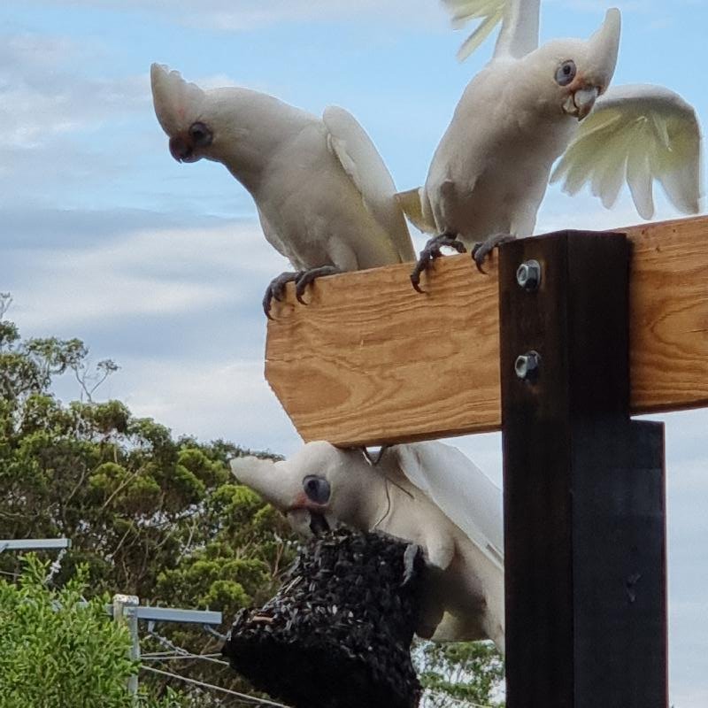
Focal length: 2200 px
width of the metal pole at (577, 483) in m? Tell me briefly.
Answer:
Probably around 0.11 m.
Width across the white cockatoo at (406, 513), please. I need it in m. Tell me briefly.
Answer:
My estimate is 0.15 m.
between the white cockatoo at (406, 513) and the metal pole at (577, 483) which is further from camera
Tell me briefly.
Answer:
The white cockatoo is deeper.
